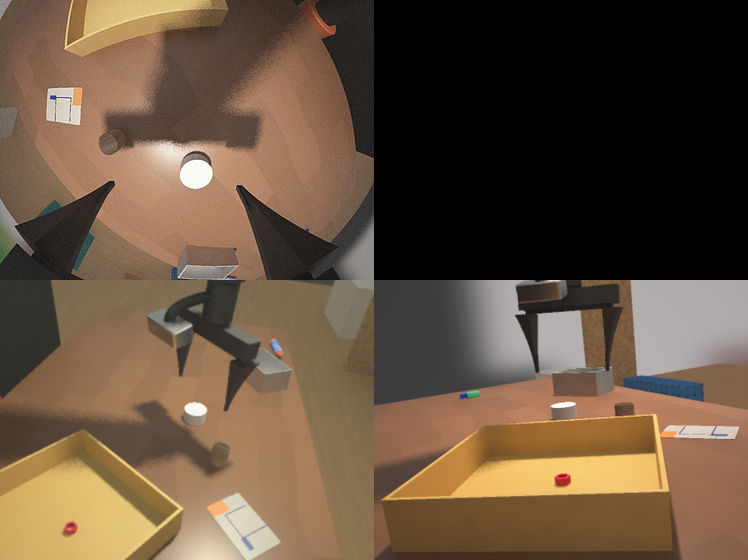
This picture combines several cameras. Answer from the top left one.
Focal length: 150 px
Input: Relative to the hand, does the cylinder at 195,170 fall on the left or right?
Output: Right.
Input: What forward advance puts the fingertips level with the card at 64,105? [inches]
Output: 2.7 inches.
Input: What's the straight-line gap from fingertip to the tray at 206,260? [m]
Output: 0.202 metres.
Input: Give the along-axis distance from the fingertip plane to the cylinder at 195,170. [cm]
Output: 5.3 centimetres.
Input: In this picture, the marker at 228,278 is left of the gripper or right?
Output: Right.
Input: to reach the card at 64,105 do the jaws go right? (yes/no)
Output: No.
